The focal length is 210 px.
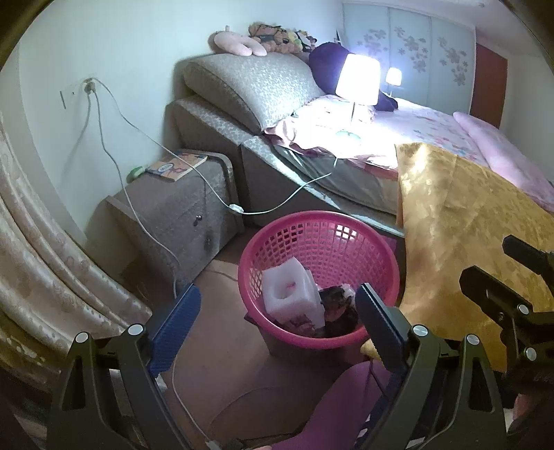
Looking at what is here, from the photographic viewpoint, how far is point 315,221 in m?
0.337

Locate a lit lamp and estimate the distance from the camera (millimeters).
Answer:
(356, 80), 583 millimeters

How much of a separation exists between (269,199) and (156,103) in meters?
0.711

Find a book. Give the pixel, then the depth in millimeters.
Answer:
(176, 167), 792 millimeters

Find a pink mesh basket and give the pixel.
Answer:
(267, 239)

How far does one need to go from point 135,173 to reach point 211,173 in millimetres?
374

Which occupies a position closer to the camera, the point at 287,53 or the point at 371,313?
the point at 371,313

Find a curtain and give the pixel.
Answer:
(42, 242)

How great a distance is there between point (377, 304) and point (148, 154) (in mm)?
1053

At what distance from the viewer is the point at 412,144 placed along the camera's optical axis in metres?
0.415

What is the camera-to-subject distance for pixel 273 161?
2.621 ft

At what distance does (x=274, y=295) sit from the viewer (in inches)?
11.42

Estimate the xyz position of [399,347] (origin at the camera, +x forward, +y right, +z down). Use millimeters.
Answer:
(63, 47, 45)

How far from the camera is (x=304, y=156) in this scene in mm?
779

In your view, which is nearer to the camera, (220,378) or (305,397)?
(305,397)

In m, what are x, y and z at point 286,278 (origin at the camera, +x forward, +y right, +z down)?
(0.301, 0.014, 0.068)

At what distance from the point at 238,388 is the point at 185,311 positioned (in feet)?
2.303

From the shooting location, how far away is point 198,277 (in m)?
0.919

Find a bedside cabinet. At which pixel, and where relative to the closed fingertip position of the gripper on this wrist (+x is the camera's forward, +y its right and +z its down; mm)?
(180, 208), offset (567, -338, -113)

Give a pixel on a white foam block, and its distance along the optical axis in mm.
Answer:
(289, 294), 279 mm

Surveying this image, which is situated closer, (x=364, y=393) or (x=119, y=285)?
(x=364, y=393)

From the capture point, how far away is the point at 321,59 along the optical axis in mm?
1119

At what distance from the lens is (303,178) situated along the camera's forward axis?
2.623 feet
